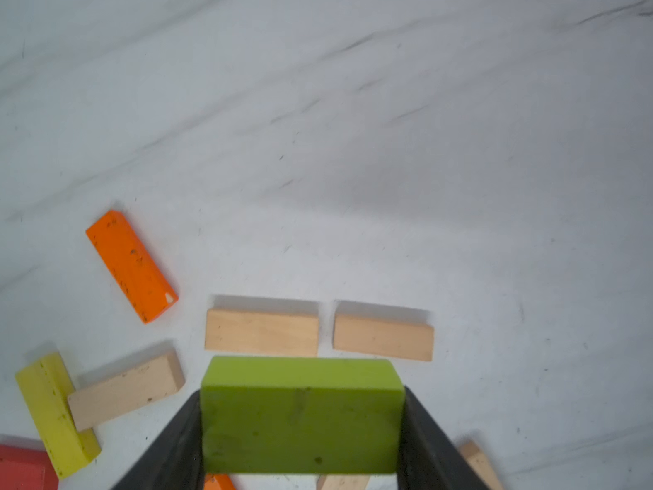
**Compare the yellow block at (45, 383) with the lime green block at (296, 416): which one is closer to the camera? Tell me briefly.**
The lime green block is nearer.

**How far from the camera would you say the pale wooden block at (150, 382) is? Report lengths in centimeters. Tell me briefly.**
Approximately 21.9 centimetres.

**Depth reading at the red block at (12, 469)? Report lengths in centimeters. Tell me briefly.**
It's about 22.3 centimetres away.

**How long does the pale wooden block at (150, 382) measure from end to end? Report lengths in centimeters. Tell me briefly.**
9.2 centimetres.

